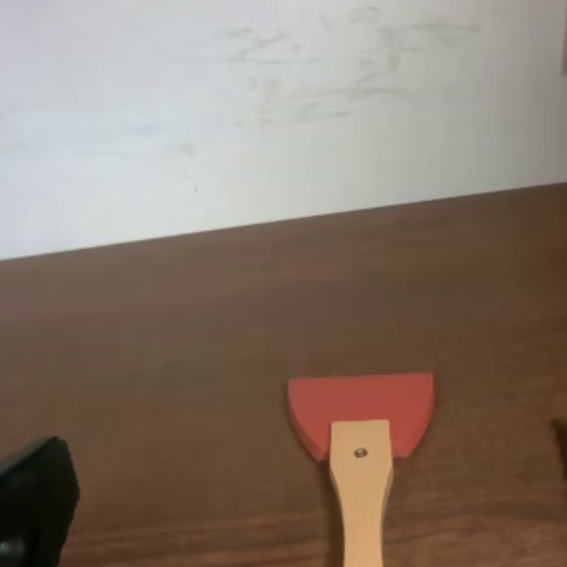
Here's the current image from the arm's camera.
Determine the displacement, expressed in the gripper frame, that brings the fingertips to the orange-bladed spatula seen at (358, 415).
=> Using the gripper's own axes, the move from the fingertips to the orange-bladed spatula seen at (358, 415) is 1.8 centimetres right, 14.9 centimetres down and 19.1 centimetres forward.
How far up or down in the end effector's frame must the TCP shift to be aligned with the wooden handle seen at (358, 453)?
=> In the gripper's own frame, the vertical correction needed to align with the wooden handle seen at (358, 453) is 14.9 centimetres down.
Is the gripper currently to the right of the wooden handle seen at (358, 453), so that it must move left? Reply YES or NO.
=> NO
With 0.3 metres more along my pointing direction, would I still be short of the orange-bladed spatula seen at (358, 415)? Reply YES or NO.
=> NO
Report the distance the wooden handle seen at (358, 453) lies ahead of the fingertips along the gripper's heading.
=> About 15.9 centimetres.
